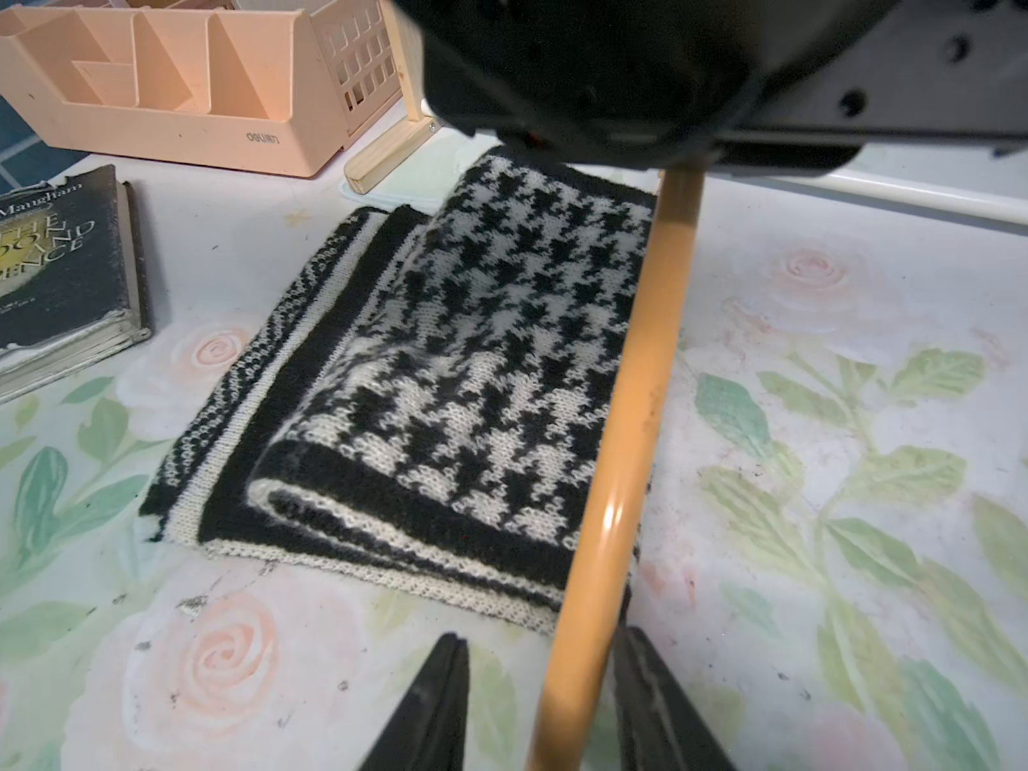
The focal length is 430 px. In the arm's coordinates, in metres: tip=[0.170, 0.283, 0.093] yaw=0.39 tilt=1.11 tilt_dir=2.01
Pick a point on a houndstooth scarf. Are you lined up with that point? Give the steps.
Houndstooth scarf: at (384, 451)
Going straight down, the gripper lands at: (550, 690)
Gap right in the image ≈ -0.058 m
Gap up in the image ≈ 0.066 m
Image right, in the arm's axes = (cos(yaw), sin(yaw)) = (cos(0.39), sin(0.39)) = (0.925, 0.380)
Image up, in the arm's axes = (-sin(yaw), cos(yaw)) = (-0.380, 0.925)
Move = gap right × image right + gap up × image up = -0.058 × (0.925, 0.380) + 0.066 × (-0.380, 0.925) = (-0.079, 0.039) m
New position = tip + move = (0.170, 0.283) + (-0.079, 0.039) = (0.091, 0.322) m
Distance to move = √((-0.079)² + 0.039²) = 0.088 m
Lined up (within 0.02 m)? 0.088 ≥ 0.02, so no
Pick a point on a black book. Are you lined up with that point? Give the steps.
Black book: at (24, 268)
Going straight down, the gripper lands at: (550, 690)
Gap right in the image ≈ -0.361 m
Gap up in the image ≈ 0.229 m
Image right, in the arm's axes = (cos(yaw), sin(yaw)) = (cos(0.39), sin(0.39)) = (0.925, 0.380)
Image up, in the arm's axes = (-sin(yaw), cos(yaw)) = (-0.380, 0.925)
Move = gap right × image right + gap up × image up = -0.361 × (0.925, 0.380) + 0.229 × (-0.380, 0.925) = (-0.421, 0.075) m
New position = tip + move = (0.170, 0.283) + (-0.421, 0.075) = (-0.251, 0.358) m
Distance to move = √((-0.421)² + 0.075²) = 0.428 m
Lined up (within 0.02 m)? 0.428 ≥ 0.02, so no
